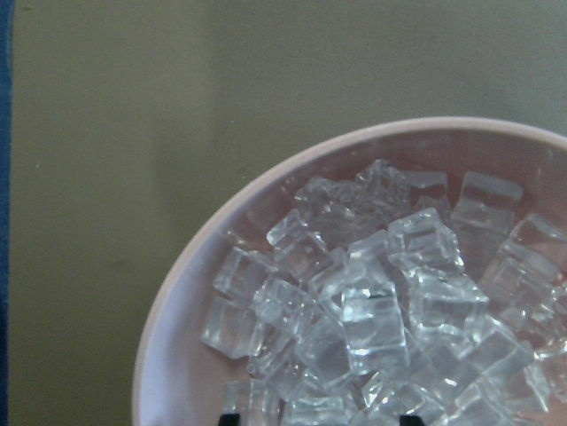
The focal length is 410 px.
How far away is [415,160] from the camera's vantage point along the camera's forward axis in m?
0.17

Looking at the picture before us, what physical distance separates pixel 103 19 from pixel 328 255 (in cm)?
17.0

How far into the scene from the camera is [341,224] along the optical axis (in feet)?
0.59

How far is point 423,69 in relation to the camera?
212 millimetres

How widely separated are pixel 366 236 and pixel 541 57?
13.4cm

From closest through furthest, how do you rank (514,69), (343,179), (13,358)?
(343,179)
(514,69)
(13,358)

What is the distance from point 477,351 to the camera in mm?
168

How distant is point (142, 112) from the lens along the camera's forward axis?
22.2cm

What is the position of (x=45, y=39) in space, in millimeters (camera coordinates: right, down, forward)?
(-128, -92, 219)

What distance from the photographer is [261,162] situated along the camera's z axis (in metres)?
0.22

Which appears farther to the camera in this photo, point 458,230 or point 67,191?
point 67,191

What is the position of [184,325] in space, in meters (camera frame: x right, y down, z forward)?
(-0.040, 0.045, 0.162)

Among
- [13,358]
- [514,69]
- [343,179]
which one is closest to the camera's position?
[343,179]

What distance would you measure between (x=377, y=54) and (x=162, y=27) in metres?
0.11

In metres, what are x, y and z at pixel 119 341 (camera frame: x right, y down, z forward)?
(-0.098, 0.077, 0.242)

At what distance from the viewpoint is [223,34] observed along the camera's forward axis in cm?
21.4

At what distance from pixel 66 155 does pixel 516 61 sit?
0.806ft

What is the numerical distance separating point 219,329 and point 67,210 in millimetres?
118

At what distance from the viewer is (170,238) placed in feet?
0.76

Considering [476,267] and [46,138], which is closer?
[476,267]

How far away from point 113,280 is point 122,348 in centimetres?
4.2

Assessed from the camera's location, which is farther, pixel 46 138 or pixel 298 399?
pixel 46 138

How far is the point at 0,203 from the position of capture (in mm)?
233
